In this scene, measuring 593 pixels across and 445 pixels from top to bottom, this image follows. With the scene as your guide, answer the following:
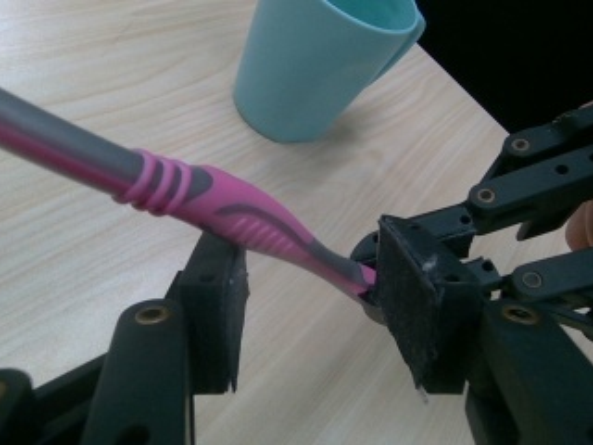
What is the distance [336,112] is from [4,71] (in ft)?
0.638

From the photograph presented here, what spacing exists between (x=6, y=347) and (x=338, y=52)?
204 mm

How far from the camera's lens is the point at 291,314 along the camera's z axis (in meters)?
0.218

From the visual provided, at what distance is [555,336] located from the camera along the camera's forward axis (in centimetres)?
6.2

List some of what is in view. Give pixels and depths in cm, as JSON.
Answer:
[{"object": "toothbrush", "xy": [188, 190], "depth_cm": 6.2}]

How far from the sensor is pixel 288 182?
10.37 inches

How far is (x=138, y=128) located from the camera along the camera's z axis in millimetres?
231

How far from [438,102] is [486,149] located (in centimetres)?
6.5

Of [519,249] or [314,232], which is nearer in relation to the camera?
[314,232]

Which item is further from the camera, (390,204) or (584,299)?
(390,204)

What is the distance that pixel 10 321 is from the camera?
6.22 inches

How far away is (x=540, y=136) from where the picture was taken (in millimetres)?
137

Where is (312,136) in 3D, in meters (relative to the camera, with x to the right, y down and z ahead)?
(0.011, -0.060, 0.283)

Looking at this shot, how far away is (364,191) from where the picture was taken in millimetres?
292

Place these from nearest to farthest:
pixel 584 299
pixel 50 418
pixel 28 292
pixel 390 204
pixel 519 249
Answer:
pixel 50 418 < pixel 584 299 < pixel 28 292 < pixel 390 204 < pixel 519 249

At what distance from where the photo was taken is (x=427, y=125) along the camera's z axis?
0.373m

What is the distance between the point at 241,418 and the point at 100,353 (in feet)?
0.225

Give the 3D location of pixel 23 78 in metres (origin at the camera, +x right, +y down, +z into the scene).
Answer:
(-0.152, -0.080, 0.214)
